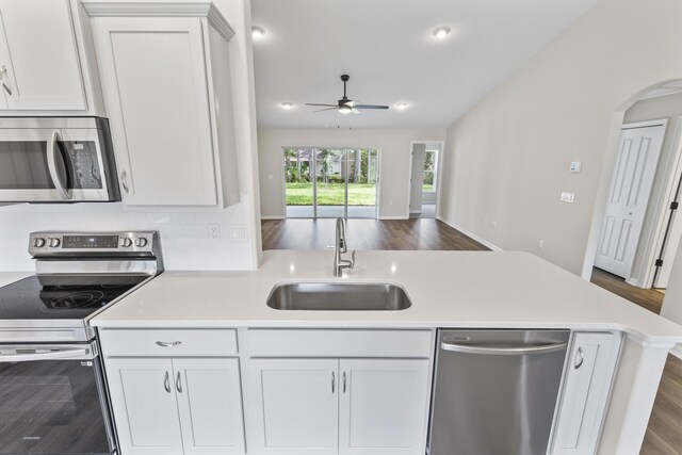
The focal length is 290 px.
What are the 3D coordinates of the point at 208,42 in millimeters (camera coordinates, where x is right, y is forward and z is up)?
(-578, 1255, 807)

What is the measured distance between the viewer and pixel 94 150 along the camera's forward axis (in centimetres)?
132

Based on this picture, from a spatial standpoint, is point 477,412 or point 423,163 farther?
point 423,163

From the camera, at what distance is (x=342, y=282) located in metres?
1.63

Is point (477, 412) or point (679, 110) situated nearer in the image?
point (477, 412)

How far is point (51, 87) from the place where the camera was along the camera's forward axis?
1.25 m

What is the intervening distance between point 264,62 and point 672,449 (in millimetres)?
5365

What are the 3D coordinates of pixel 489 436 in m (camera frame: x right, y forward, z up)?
(0.70, 1.35, -0.98)

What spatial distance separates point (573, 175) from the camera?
3473 millimetres

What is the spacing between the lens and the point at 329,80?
4723 millimetres

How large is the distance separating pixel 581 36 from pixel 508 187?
2097 millimetres

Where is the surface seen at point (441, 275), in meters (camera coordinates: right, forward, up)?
(0.59, 1.69, -0.28)

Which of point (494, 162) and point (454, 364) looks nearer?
point (454, 364)

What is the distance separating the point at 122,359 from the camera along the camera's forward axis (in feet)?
4.16

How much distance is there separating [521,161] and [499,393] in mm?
4095

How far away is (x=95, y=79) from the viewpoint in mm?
1275

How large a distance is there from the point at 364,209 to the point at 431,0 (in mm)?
5955

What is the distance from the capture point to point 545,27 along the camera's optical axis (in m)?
3.50

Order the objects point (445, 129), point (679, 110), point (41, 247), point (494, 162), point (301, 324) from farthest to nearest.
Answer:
point (445, 129), point (494, 162), point (679, 110), point (41, 247), point (301, 324)

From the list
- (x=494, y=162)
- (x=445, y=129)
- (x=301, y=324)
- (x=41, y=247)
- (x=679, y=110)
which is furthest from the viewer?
(x=445, y=129)

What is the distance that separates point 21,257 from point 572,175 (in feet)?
16.8

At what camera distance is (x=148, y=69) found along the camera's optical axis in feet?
4.17

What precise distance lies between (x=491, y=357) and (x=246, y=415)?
1152 millimetres
